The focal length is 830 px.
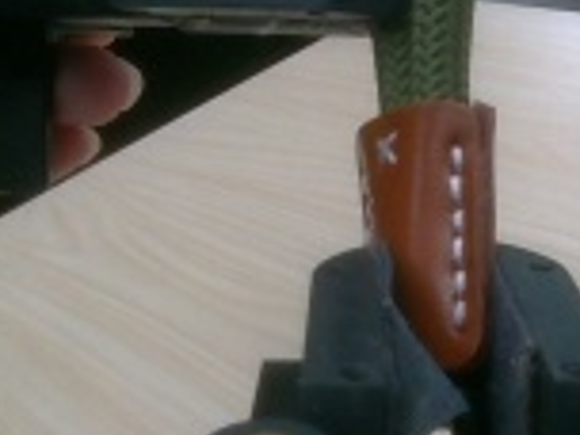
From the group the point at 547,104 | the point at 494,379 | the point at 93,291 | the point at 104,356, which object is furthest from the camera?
the point at 547,104

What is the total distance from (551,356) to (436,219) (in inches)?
0.80

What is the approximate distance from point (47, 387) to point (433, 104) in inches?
11.60

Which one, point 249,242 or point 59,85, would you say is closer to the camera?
point 59,85

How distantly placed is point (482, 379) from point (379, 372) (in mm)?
21

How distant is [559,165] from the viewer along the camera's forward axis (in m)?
0.39

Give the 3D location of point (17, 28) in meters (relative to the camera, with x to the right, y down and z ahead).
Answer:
(-0.048, -0.033, 0.153)

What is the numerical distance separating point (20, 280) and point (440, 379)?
14.42 inches

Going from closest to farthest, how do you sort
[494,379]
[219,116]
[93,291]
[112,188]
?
[494,379] < [93,291] < [112,188] < [219,116]

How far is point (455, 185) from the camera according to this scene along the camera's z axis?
0.286 feet

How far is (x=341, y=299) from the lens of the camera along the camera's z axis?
88 mm

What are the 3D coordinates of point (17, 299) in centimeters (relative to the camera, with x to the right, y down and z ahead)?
(-12.9, 4.0, 40.5)

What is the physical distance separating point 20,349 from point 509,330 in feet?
1.06

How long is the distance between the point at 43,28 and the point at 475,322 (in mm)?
103

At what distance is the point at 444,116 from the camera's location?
0.09 metres

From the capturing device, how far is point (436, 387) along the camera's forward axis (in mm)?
84

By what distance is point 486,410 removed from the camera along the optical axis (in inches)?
3.45

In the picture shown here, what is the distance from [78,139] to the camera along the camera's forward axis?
6.81 inches

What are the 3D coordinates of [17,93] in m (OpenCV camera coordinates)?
(-0.049, -0.022, 0.156)

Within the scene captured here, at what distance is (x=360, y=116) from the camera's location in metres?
0.49

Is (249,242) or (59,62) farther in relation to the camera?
(249,242)

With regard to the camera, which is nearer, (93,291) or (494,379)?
(494,379)

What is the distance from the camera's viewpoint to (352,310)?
8.5 centimetres
